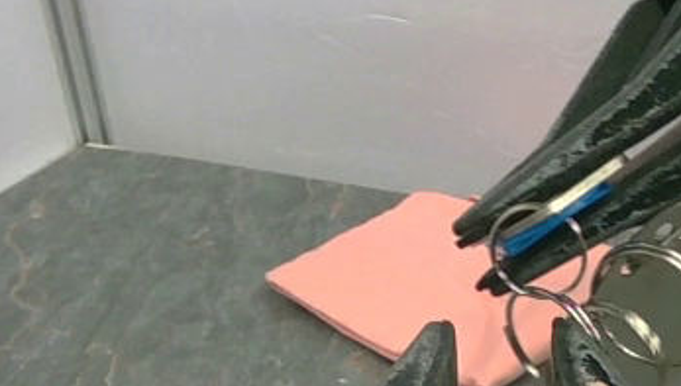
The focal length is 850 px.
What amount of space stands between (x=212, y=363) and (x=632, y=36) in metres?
0.52

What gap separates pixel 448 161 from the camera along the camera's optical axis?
0.87 m

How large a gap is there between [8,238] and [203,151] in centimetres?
23.6

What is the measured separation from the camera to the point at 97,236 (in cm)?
82.4

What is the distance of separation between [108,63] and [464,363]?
584mm

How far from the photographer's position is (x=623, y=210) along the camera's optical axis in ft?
0.46

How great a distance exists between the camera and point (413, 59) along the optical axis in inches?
32.89

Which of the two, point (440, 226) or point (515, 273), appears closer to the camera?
point (515, 273)

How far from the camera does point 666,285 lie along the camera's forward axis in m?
0.14

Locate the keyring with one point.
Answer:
(648, 300)

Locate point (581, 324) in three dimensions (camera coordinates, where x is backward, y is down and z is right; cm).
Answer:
(-13.9, 2.2, 4.1)

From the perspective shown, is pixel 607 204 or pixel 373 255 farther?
pixel 373 255

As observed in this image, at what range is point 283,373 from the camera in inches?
24.80

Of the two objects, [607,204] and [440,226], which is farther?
[440,226]

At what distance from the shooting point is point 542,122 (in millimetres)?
804

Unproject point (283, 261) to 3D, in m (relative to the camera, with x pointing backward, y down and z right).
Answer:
(-0.760, 0.060, -0.045)

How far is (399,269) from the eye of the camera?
705 mm

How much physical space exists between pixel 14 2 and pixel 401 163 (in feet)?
1.36
